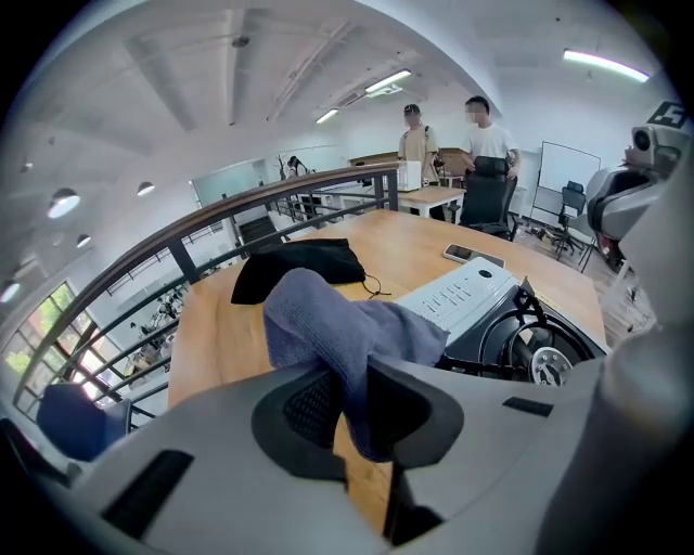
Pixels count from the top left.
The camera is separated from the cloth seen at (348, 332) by 9.5 centimeters.
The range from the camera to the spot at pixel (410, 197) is 112.7 centimeters.
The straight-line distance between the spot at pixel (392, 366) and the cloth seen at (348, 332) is 3.2 centimeters.
